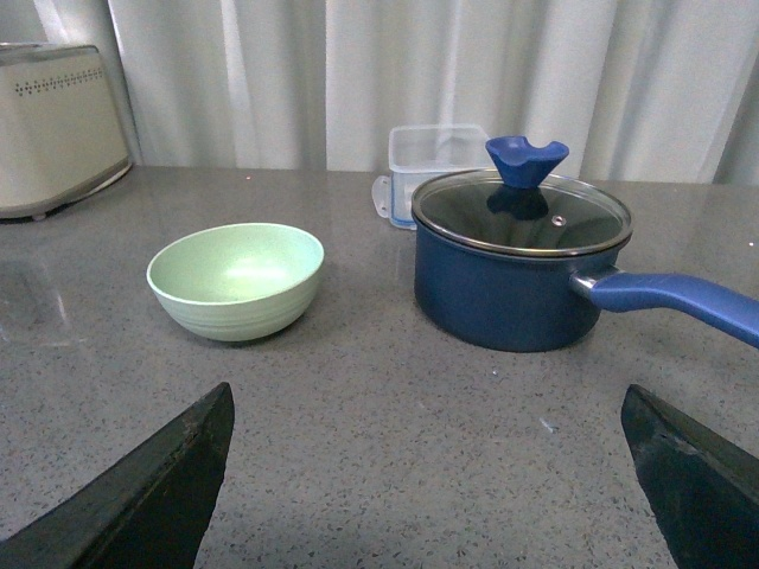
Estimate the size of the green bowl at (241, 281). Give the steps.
Physical size ≈ 12.4 cm
Edges: (148, 282), (319, 282)
Size in pixels = 319 − 148 = 171 px
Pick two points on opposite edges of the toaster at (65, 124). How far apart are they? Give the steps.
Physical size ≈ 20.2 cm
Edges: (65, 45), (65, 203)
Size in pixels = 203 − 45 = 158 px
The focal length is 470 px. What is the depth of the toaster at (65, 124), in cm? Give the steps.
Depth = focal length × physical size ÷ size in pixels = 470 × 20.2 ÷ 158 = 60.1 cm
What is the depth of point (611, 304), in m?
0.293
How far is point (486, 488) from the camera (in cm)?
25.4
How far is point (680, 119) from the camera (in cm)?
66.9
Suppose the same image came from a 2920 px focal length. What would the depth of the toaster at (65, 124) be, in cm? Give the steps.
Depth = focal length × physical size ÷ size in pixels = 2920 × 20.2 ÷ 158 = 373.3 cm
